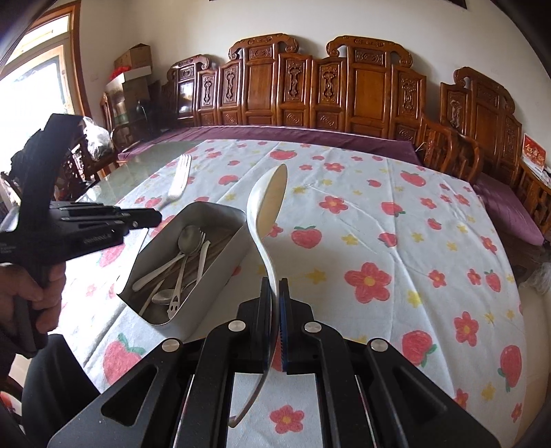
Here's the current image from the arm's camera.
The spot at pixel [310, 238] lies at a distance from the white ladle-shaped spoon located at [267, 203] of about 22.2 centimeters.
In the comparison between the spot at pixel [337, 241] and the chair located at [447, 151], the closer to the camera is the spot at pixel [337, 241].
The spot at pixel [345, 172] sits deeper in the scene than the box located at [220, 261], by 24.1 centimeters.
A string stretched from the chair located at [447, 151] to the box located at [220, 261] would measure 80.4 centimeters.
In the depth comparison of the white ladle-shaped spoon located at [267, 203] and the spot at pixel [251, 86], the closer one is the white ladle-shaped spoon located at [267, 203].
The straight-line distance between the spot at pixel [337, 241] and the spot at pixel [131, 352] is 35.6 centimeters.
Measured in 3D, the distance from the spot at pixel [345, 172] to the spot at pixel [251, 86] is 115.0 centimeters.
From the viewpoint of this photo, the spot at pixel [131, 352] is 20.4 centimeters away.
